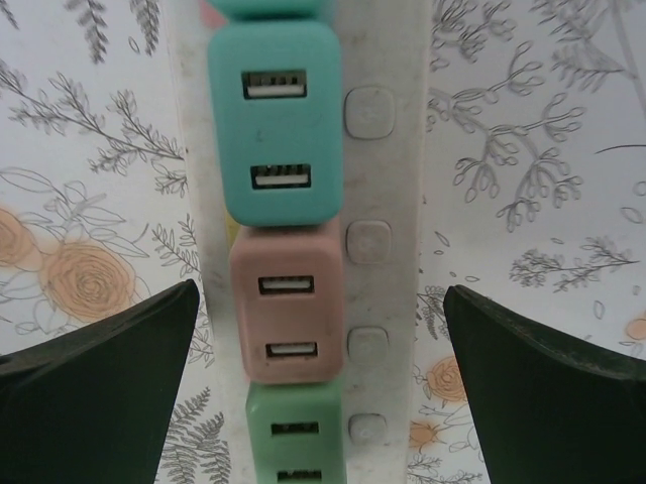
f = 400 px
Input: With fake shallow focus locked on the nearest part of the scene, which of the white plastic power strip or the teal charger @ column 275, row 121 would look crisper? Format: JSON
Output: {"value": "the teal charger"}
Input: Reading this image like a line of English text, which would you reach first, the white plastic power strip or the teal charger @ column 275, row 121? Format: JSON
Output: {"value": "the teal charger"}
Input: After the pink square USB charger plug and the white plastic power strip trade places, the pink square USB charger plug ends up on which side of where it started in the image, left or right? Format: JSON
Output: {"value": "right"}
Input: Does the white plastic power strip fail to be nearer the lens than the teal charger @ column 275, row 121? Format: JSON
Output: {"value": "yes"}
